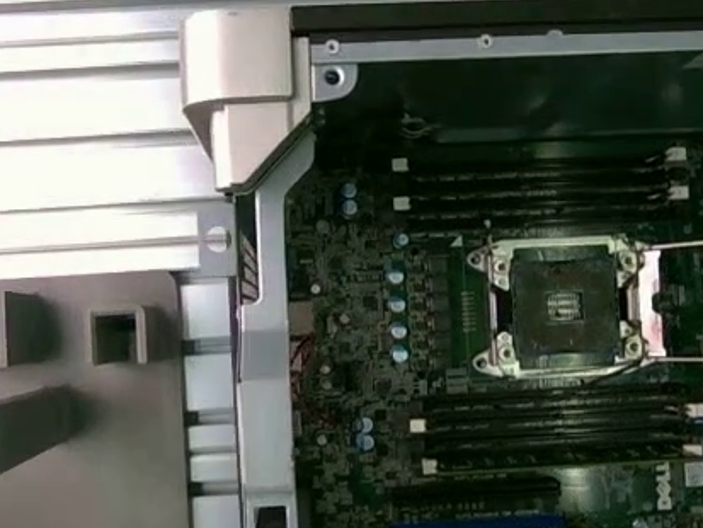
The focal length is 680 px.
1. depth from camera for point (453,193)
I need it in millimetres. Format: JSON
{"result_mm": 372}
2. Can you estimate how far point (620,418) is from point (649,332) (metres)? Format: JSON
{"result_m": 0.048}
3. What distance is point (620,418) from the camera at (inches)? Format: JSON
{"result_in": 14.5}
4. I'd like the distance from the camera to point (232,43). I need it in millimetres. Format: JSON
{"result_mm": 216}
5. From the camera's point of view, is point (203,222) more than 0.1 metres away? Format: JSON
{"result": true}
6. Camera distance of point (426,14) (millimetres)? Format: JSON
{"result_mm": 221}
